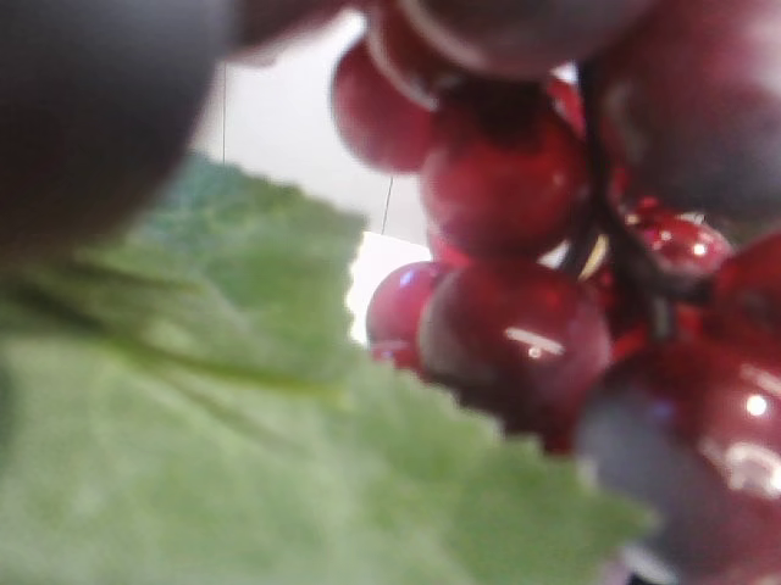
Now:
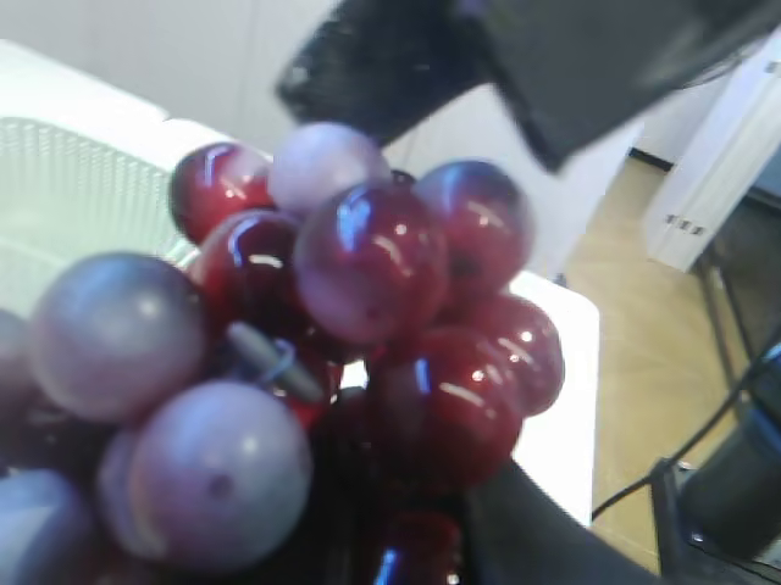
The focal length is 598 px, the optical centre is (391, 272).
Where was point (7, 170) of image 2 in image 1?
out of view
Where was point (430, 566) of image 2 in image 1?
moved
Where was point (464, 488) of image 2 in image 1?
on the gripper
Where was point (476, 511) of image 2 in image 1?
on the gripper
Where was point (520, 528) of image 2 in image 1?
on the gripper
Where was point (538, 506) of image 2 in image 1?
on the gripper
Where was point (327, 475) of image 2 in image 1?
on the gripper
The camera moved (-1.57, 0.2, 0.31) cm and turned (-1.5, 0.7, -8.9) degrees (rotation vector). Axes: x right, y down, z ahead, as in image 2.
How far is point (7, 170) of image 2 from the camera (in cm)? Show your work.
In image 1: out of view, so can't triangulate
Depth ≈ 51.8 cm
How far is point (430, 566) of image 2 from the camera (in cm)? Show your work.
In image 1: it moved, so can't triangulate
Depth ≈ 8.3 cm
